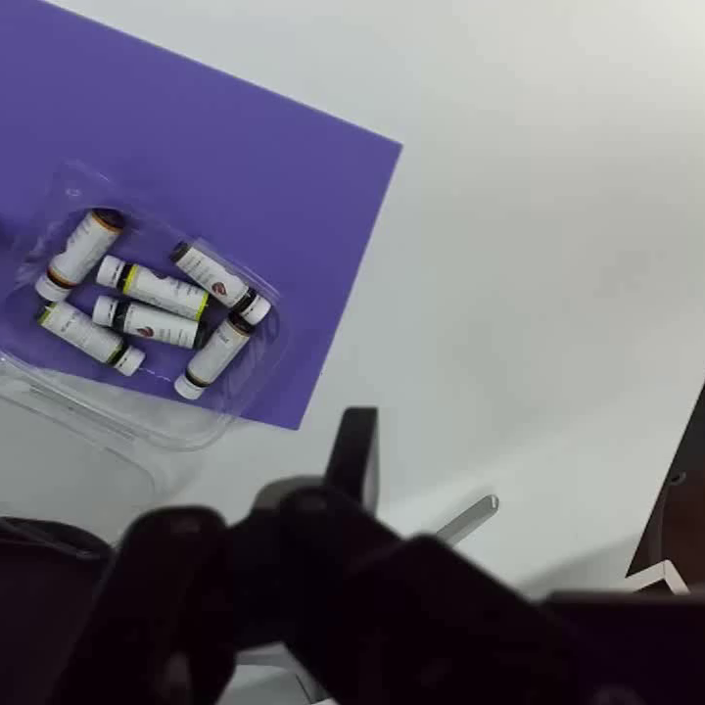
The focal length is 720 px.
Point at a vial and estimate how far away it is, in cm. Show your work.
Position in the image: (99, 228)
Edge pixels: (45, 299), (114, 210)
Span in the image = sqrt((114 - 45)^2 + (299 - 210)^2) = 113 px
Physical span ≈ 8.2 cm
Depth = focal length * physical span / span in the image = 720 * 8.2 / 113 = 52.2 cm
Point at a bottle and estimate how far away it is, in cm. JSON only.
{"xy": [164, 292], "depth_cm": 52.2}
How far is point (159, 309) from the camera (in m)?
0.535
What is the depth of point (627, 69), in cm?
53.1
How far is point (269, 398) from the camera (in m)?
0.606
